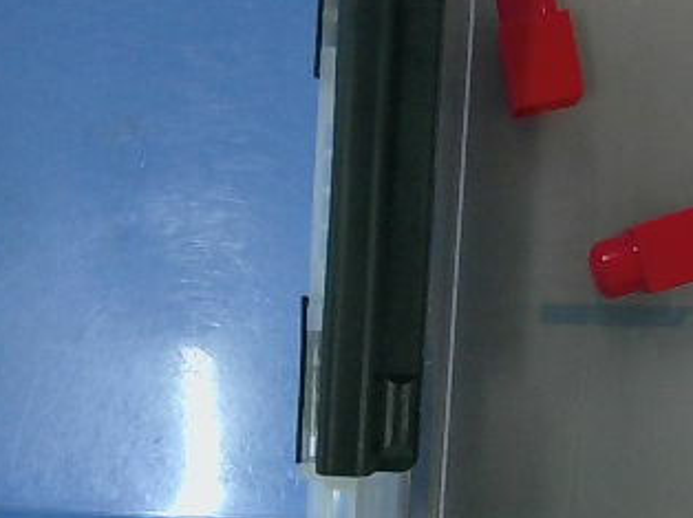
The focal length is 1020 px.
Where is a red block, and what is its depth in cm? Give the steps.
Location: (537, 29)
Opposite edges: (502, 49), (574, 37)
Apparent size = √((574 - 502)² + (49 - 37)²) = 73 px
True size ≈ 3.2 cm
Depth = focal length × true size / apparent size = 1020 × 3.2 / 73 = 44.7 cm
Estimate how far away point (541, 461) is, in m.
0.494
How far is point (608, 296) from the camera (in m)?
0.468
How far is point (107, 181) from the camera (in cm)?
47.9
